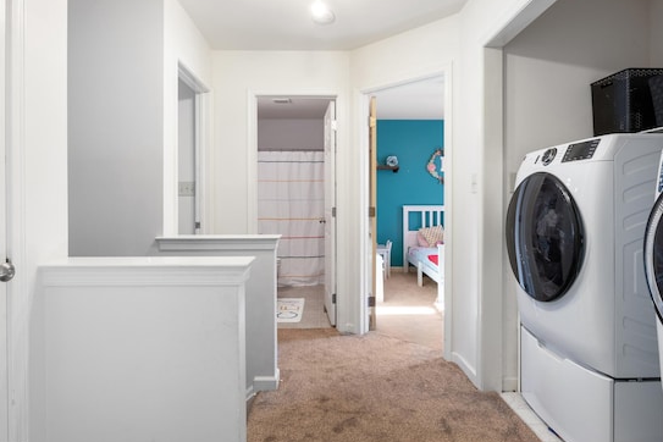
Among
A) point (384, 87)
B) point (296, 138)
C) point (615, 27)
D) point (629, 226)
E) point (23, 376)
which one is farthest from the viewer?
point (296, 138)

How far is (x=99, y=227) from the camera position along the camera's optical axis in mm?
2263

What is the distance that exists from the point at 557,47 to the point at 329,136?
1787mm

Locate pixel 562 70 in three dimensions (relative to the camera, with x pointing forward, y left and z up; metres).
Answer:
(2.26, -1.27, 0.83)

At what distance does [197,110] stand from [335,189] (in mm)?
1229

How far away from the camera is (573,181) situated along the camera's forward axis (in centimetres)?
164

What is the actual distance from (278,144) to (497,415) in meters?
4.49

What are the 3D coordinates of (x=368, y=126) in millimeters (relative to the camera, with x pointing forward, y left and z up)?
(3281, -292, 756)

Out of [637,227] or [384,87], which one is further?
[384,87]

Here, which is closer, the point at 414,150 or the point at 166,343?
the point at 166,343

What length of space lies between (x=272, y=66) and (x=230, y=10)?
28.0 inches

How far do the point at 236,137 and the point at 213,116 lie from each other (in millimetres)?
238

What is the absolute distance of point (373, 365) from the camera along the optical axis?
8.85ft

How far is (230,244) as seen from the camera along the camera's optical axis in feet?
7.36

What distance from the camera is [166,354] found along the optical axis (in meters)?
1.31

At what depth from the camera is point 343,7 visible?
2558 mm

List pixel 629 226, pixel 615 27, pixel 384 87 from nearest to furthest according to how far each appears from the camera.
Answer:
1. pixel 629 226
2. pixel 615 27
3. pixel 384 87

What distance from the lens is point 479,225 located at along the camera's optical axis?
2.34 metres

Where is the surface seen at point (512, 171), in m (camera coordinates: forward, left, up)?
(2.29, -1.00, 0.28)

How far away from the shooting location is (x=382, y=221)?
19.9 feet

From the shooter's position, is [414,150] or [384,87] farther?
[414,150]

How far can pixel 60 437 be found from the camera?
131 centimetres

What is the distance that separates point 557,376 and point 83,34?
2877 mm
